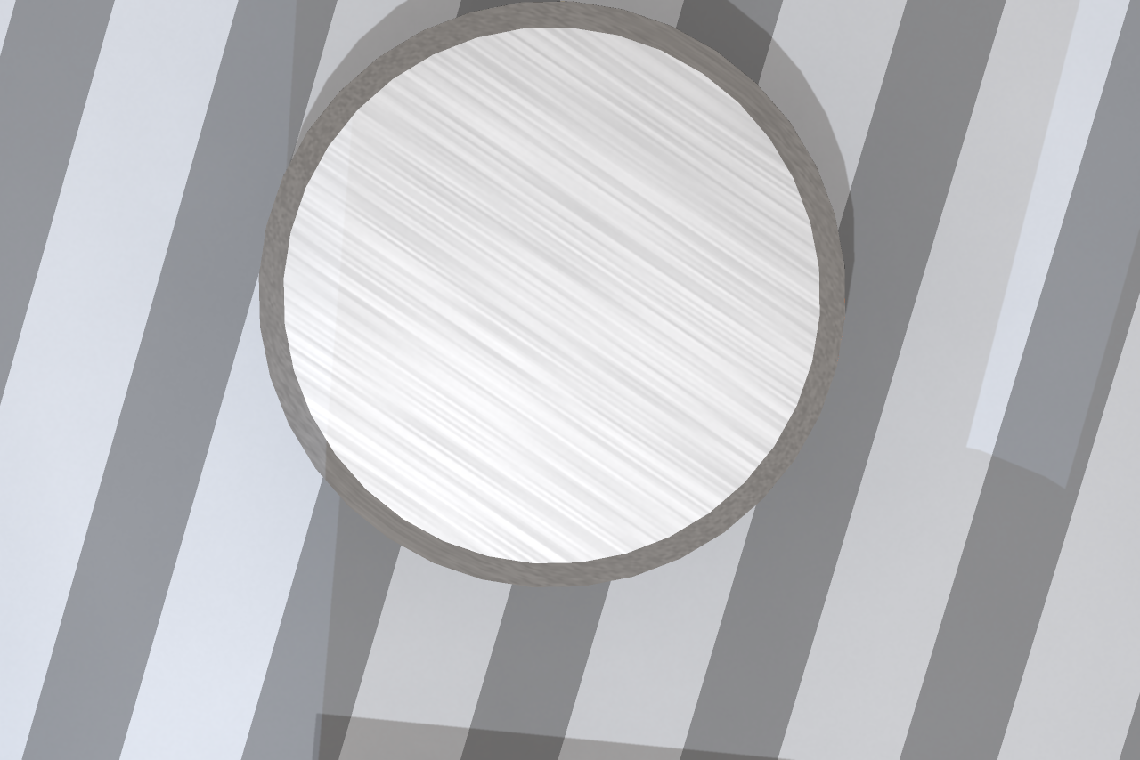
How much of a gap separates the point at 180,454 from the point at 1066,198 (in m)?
0.14

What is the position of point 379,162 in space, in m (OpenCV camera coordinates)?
(-0.027, -0.031, 0.415)

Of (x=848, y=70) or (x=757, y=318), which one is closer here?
(x=757, y=318)

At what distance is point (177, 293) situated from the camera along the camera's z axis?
17.76 inches

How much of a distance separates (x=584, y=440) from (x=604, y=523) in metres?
0.01

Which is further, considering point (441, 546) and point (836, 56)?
point (836, 56)

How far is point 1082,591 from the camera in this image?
45.4cm

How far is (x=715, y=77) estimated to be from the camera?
0.41 meters

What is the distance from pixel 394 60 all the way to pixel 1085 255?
0.373 feet

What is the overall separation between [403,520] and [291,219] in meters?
0.05

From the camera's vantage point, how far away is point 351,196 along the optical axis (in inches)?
16.35

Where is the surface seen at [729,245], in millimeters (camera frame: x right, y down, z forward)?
(23, -19, 415)

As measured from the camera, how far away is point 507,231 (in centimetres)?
41.5

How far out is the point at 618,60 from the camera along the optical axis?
414mm

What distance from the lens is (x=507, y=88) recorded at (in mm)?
414

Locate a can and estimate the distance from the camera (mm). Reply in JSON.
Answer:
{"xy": [551, 294], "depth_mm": 416}

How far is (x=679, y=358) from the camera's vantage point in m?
0.42
